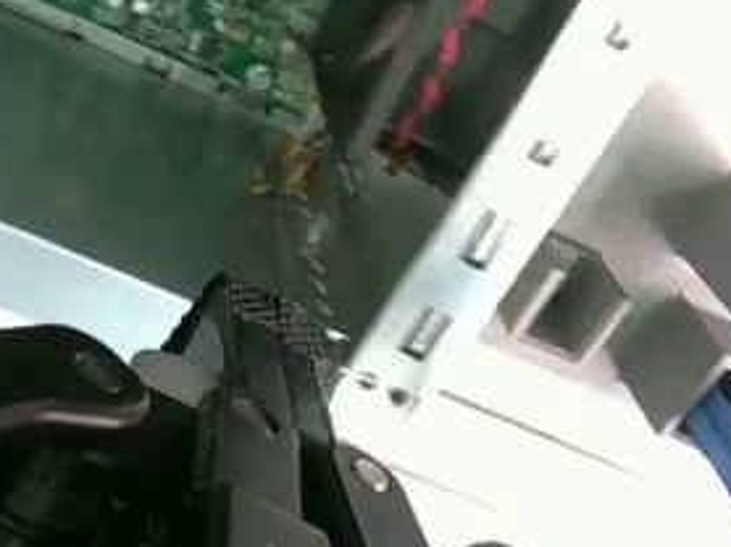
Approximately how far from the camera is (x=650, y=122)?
0.376 metres

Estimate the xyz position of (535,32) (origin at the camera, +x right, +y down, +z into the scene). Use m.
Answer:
(0.028, -0.041, 0.194)

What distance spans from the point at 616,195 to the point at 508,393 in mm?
87

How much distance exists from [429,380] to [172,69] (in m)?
0.172

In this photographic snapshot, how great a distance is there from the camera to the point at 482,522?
45.1 centimetres

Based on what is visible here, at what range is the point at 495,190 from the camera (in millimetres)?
196

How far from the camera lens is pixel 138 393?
0.113 meters

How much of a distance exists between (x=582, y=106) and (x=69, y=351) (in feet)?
0.362

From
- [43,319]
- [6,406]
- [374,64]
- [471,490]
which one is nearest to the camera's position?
[6,406]

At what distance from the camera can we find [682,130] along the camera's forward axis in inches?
14.89

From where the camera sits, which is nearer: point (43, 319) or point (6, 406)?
point (6, 406)

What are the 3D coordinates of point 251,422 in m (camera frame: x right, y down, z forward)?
(-0.013, 0.017, 0.122)

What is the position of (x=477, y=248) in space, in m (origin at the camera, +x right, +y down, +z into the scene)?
(0.020, -0.004, 0.201)

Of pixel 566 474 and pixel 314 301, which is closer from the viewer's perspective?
pixel 314 301

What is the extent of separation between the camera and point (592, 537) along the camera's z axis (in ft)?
1.515

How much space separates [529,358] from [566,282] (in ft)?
0.148

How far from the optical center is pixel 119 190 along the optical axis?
0.248m

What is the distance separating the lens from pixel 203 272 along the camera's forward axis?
229mm

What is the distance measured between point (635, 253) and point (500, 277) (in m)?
0.205

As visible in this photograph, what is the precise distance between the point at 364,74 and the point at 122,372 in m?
0.139

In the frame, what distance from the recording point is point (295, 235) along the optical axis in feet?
0.903

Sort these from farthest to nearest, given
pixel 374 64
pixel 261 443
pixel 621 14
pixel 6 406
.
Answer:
1. pixel 374 64
2. pixel 621 14
3. pixel 261 443
4. pixel 6 406

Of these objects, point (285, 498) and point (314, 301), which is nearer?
point (285, 498)
